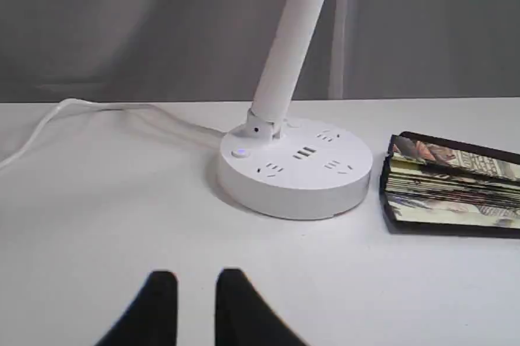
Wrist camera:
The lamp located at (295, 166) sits 0.362 m from the gripper's fingertips.
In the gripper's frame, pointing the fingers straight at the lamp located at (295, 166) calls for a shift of 0.096 m right and 0.080 m down.
